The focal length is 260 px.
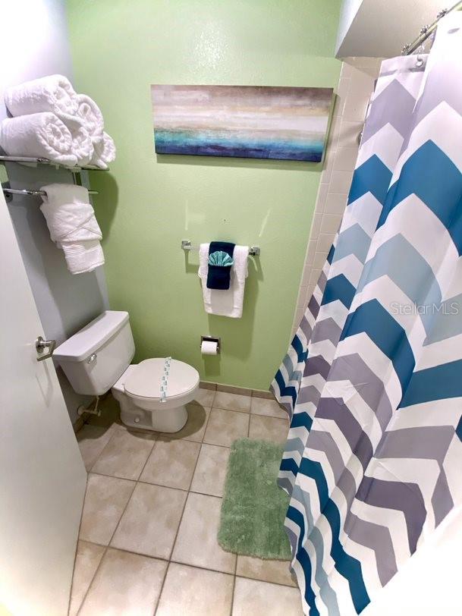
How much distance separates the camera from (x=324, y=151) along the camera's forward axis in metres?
1.33

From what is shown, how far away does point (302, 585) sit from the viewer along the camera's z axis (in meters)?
1.01

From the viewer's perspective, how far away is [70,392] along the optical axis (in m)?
1.54

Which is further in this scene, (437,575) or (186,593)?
(186,593)

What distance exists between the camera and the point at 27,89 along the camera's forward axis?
97cm

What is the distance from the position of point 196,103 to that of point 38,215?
0.94 m

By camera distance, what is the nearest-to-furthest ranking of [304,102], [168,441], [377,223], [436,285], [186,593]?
1. [436,285]
2. [377,223]
3. [186,593]
4. [304,102]
5. [168,441]

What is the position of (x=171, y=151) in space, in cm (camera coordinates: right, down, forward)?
(-32, -84, 140)

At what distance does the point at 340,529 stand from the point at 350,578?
0.11 metres

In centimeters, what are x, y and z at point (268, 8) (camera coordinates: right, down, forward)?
(16, -133, 116)

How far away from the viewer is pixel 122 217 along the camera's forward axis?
1.60 metres

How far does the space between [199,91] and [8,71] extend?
2.55ft

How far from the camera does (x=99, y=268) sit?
5.64 feet

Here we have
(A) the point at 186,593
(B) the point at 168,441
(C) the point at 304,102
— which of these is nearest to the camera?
(A) the point at 186,593

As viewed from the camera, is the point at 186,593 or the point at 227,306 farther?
the point at 227,306

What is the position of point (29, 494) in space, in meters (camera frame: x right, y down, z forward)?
(-0.64, 0.59, 0.83)

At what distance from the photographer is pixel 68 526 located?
1.07 meters

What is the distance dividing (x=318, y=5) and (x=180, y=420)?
2.23m

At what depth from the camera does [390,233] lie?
609mm

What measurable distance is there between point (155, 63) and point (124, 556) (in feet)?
7.48

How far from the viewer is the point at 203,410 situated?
1.87 meters

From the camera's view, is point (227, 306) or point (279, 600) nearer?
point (279, 600)

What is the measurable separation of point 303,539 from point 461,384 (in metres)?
0.93
